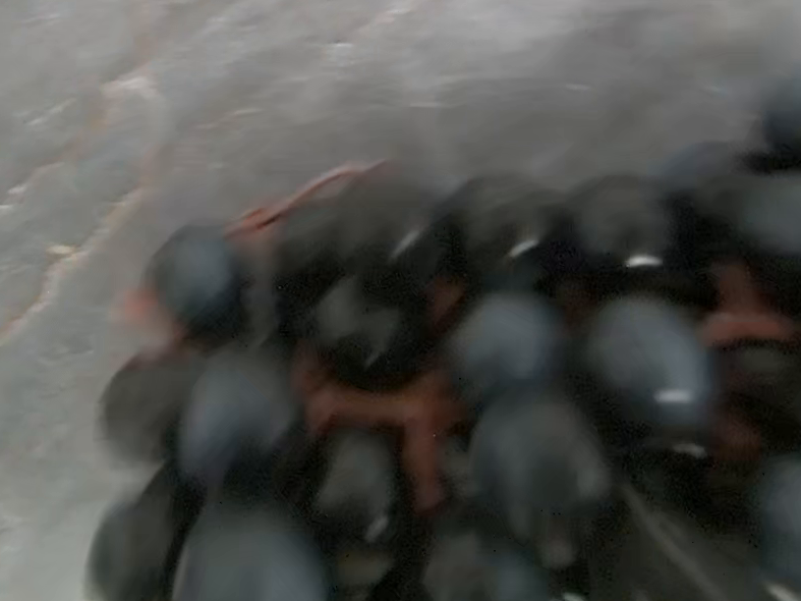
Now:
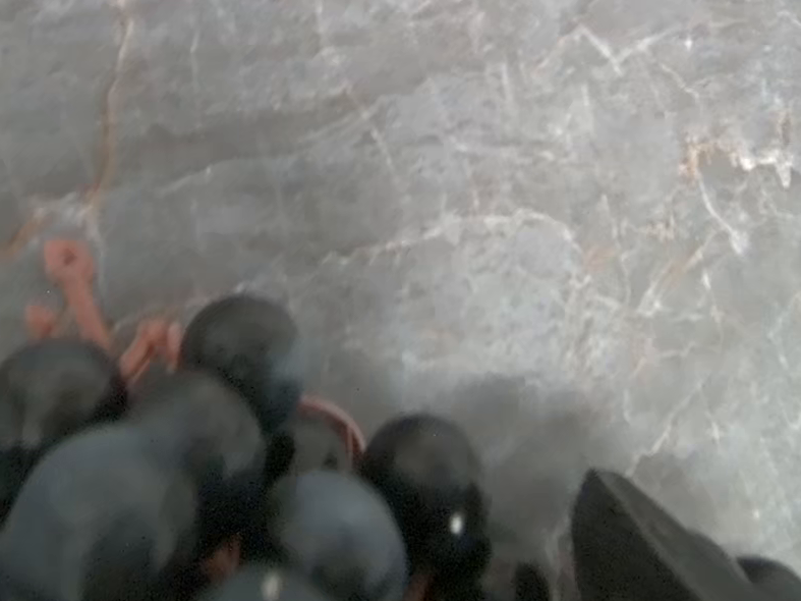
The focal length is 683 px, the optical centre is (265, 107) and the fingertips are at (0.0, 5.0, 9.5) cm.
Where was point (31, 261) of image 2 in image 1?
[115, 124]
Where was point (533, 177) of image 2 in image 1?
out of view
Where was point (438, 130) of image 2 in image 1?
out of view
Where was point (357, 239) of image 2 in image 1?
[352, 25]
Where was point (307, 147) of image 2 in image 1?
out of view
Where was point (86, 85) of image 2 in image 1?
out of view
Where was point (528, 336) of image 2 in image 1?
[558, 47]
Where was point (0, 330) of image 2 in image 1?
[110, 171]
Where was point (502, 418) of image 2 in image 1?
[544, 128]
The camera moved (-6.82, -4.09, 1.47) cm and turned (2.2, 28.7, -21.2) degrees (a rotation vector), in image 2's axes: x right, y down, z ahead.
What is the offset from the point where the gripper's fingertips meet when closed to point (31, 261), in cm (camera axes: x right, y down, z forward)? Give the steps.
In image 1: (115, 124)
Lens distortion: small
Corrected for the turn = (115, 124) rotated by (-2.2, -28.7, 21.2) degrees = (-320, 11)
Parallax in x = -320 - 31 = -351 px
Pixels from centre = -320 - 265 = -585 px
Depth = (focal length · move right - pixels from centre · move ahead) / parallax = (683 · (-6.82) - (-585) · 1.47) / (-351) = (-4658.06 - (-859.95)) / (-351) = -3798.11 / (-351) = 10.8 cm
Right of the camera = (x - centre x) · depth / focal length = (31 - 265) · 10.8 / 683 = -3.7 cm
Down from the camera = (y - centre y) · depth / focal length = (261 - 107) · 10.8 / 683 = 2.4 cm
From the fingertips = (right, down, depth) - fingertips = (-3.7, 2.4, 10.8) - (0.0, 5.0, 9.5) = (-3.7, -2.6, 1.3) cm
Between the fingers? no
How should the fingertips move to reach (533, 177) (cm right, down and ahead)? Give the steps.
In image 1: out of view, so can't triangulate
Estimated depth ≈ 14.7 cm
Right of the camera = (x - centre x) · depth / focal length = (533 - 265) · 14.7 / 683 = 5.8 cm
Down from the camera = (y - centre y) · depth / focal length = (177 - 107) · 14.7 / 683 = 1.5 cm
From the fingertips = (right, down, depth) - fingertips = (5.8, 1.5, 14.7) - (0.0, 5.0, 9.5) = (5.8, -3.5, 5.2) cm
Between the fingers? no
